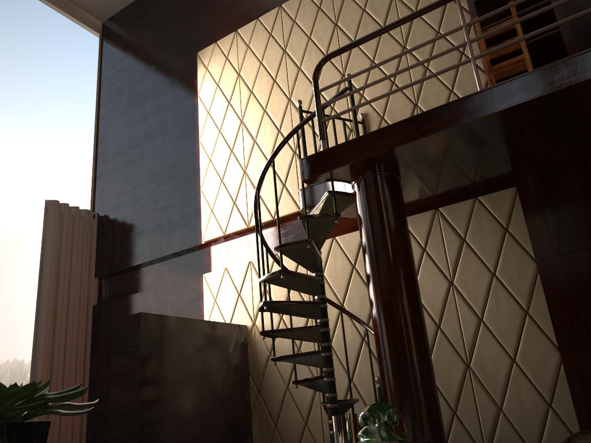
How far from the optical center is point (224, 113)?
5.52 metres

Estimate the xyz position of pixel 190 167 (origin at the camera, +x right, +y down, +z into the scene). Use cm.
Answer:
(-116, -60, 565)

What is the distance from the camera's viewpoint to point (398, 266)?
301 centimetres

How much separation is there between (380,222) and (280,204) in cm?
180

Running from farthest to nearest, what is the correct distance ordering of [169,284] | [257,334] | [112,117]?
[112,117], [169,284], [257,334]

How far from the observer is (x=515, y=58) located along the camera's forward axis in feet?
11.0

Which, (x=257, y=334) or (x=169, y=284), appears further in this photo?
(x=169, y=284)

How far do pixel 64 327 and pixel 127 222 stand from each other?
1.35 m

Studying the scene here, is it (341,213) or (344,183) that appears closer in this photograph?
(344,183)

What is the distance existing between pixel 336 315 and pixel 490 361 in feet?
4.05

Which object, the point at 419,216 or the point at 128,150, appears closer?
the point at 419,216

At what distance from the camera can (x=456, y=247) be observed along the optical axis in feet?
12.4

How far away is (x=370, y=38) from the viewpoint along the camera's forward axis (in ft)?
11.2

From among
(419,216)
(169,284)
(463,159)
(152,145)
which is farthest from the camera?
(152,145)

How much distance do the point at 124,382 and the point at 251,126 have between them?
9.10 ft

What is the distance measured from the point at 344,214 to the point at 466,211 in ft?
3.01

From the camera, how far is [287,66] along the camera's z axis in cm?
519

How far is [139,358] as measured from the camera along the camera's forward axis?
3570mm

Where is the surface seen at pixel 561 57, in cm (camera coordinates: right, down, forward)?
(194, -119, 372)

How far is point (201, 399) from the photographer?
395cm

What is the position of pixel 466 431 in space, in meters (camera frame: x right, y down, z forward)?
(1.14, 1.41, 3.43)

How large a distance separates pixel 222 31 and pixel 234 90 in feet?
2.97

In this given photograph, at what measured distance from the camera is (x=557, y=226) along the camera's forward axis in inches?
135
